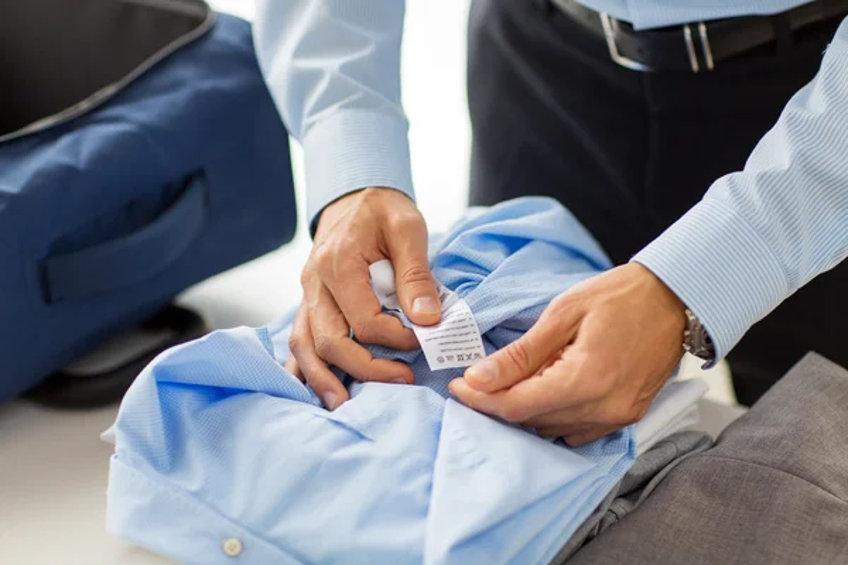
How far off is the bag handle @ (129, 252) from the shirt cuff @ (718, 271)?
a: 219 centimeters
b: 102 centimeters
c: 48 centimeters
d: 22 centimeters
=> c
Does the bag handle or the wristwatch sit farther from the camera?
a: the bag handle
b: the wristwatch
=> a
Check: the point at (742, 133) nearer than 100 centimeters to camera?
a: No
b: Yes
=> a
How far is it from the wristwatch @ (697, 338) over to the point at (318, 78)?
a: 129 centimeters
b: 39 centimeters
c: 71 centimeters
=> b
